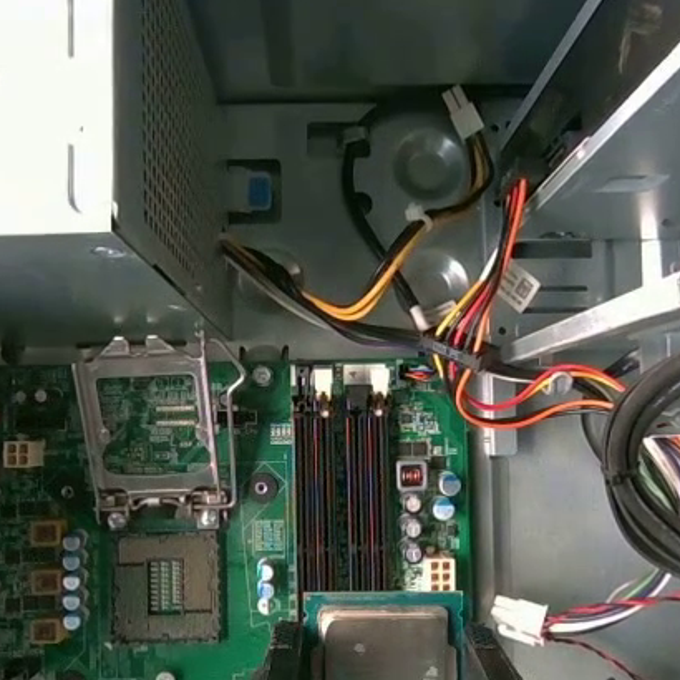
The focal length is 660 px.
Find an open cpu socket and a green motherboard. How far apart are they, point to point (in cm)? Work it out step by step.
Open cpu socket: pixel (163, 587), depth ≈ 25.1 cm
Green motherboard: pixel (7, 543), depth ≈ 25.1 cm
Gap in the image plane ≈ 6.3 cm
Depth gap = 25.1 − 25.1 = 0.0 cm
Total distance = √(gap in the image plane² + depth gap²) = √(6.3² + 0.0²) = 6.3 cm
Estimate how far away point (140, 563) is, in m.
0.25
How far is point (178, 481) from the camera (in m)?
0.25
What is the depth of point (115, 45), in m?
0.12
